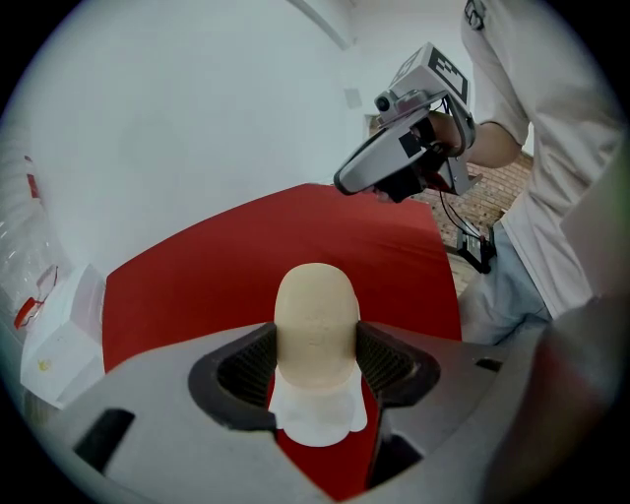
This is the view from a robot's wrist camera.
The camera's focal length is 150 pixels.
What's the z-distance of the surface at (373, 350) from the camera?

Depth: 6.9 cm.

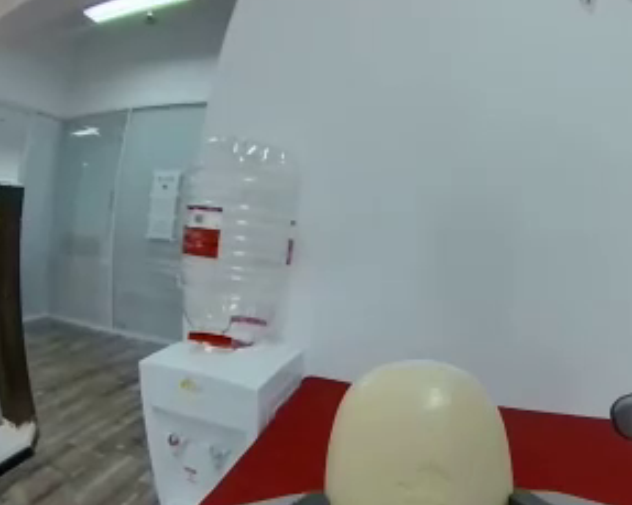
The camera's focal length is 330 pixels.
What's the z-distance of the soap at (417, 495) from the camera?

Depth: 6.6 cm.

